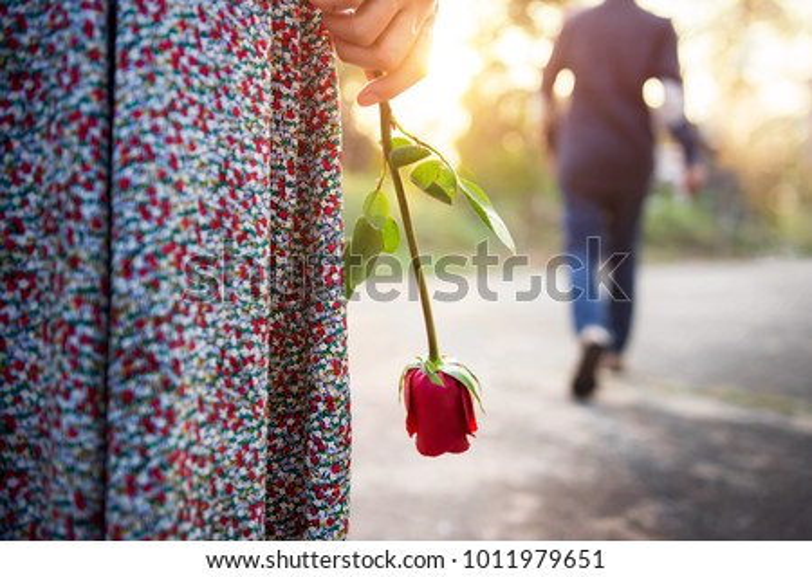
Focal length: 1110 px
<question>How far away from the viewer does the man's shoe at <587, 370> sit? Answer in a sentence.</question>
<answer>That's 4.45 m.</answer>
